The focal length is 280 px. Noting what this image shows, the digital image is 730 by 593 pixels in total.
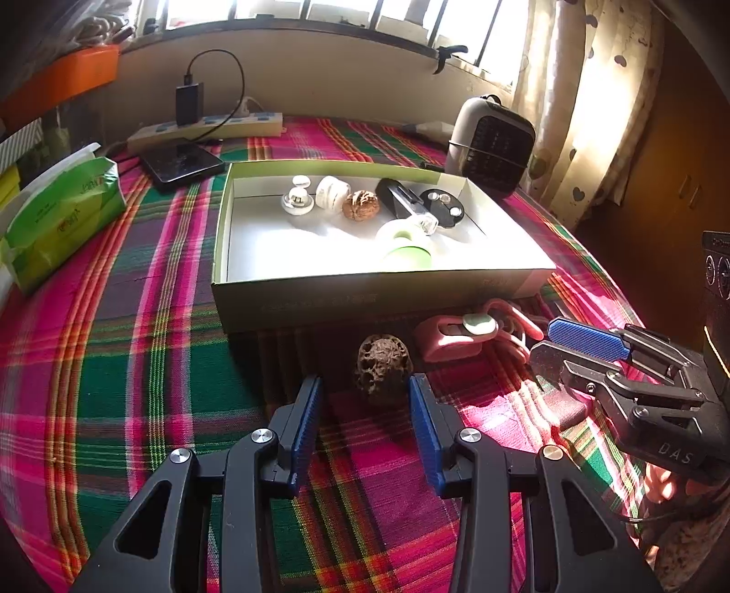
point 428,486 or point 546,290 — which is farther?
point 546,290

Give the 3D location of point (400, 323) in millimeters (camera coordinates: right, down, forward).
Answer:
(21, 8, 165)

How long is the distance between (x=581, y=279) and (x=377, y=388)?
325 mm

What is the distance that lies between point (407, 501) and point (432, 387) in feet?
0.202

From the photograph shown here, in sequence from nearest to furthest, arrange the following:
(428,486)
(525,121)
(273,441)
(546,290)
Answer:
(273,441), (428,486), (546,290), (525,121)

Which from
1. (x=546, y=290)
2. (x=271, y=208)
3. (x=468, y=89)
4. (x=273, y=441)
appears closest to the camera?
(x=273, y=441)

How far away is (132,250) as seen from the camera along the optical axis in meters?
0.154

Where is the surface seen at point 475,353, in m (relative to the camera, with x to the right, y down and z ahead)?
(0.067, 0.026, 0.158)

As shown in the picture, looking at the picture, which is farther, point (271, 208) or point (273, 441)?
point (271, 208)

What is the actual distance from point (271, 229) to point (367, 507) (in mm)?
185

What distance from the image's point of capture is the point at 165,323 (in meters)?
0.129

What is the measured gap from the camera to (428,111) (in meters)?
0.522

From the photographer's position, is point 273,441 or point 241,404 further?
point 241,404

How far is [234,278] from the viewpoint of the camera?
0.515ft

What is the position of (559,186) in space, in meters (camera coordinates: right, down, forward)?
(0.652, -0.414, 0.710)

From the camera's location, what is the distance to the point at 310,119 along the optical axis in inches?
17.41

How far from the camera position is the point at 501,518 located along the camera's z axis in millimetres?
45

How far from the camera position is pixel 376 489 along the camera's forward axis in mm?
103

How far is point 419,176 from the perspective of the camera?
0.838 feet

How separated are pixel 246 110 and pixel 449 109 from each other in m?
0.466

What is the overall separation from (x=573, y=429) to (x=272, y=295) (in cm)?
20.3

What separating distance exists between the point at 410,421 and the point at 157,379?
128 mm

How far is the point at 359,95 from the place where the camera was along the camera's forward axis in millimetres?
462
